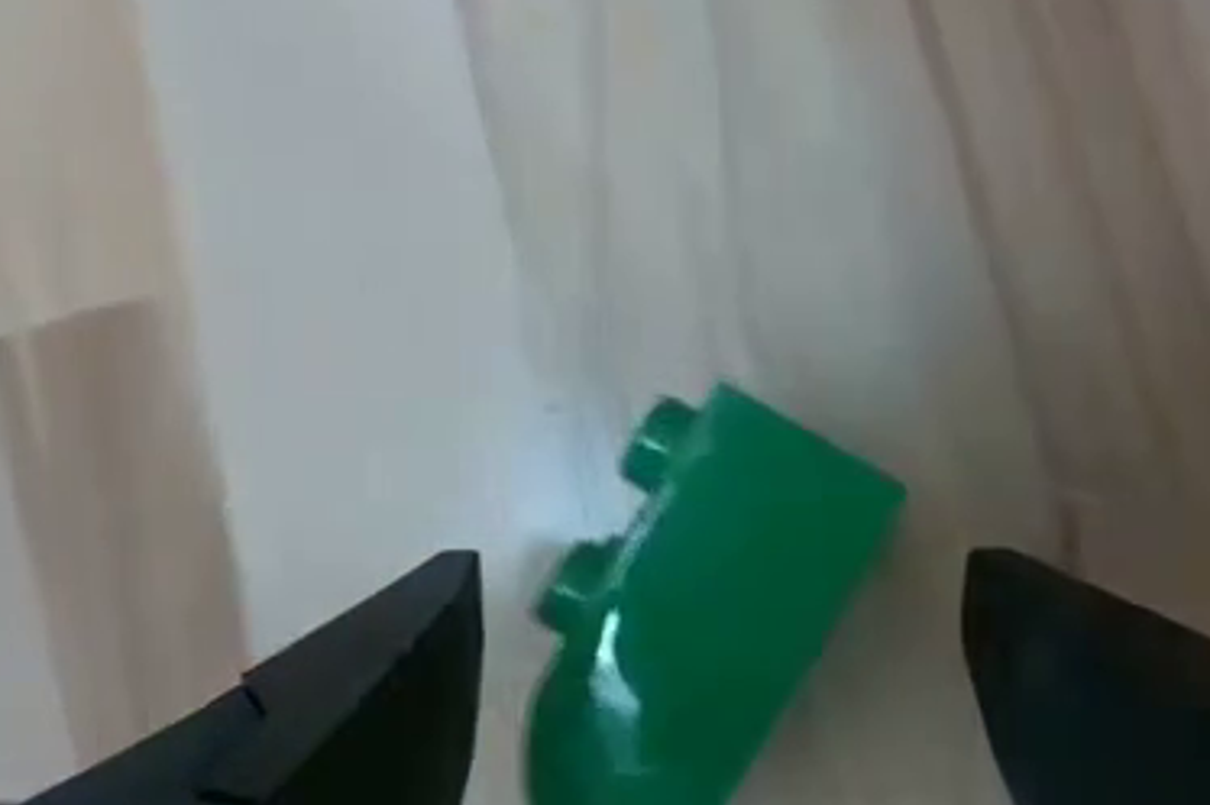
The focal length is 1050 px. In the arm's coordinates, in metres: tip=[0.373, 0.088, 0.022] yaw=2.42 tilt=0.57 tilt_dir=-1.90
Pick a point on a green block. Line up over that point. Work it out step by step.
Green block: pixel (693, 661)
Spot straight below the gripper: (721, 602)
Gap right in the picture ≈ -0.002 m
Gap up in the picture ≈ -0.006 m
Picture right, in the arm's axes = (cos(yaw), sin(yaw)) = (cos(2.42), sin(2.42)) = (-0.751, 0.661)
Picture up, in the arm's axes = (-sin(yaw), cos(yaw)) = (-0.661, -0.751)
Move = gap right × picture right + gap up × picture up = -0.002 × (-0.751, 0.661) + (-0.006) × (-0.661, -0.751) = (0.005, 0.003) m
Target = tip + move = (0.373, 0.088) + (0.005, 0.003) = (0.378, 0.091) m
Distance to move = √(0.005² + 0.003²) = 0.006 m
Lined up before moving (within 0.02 m)? 0.006 < 0.02, so yes
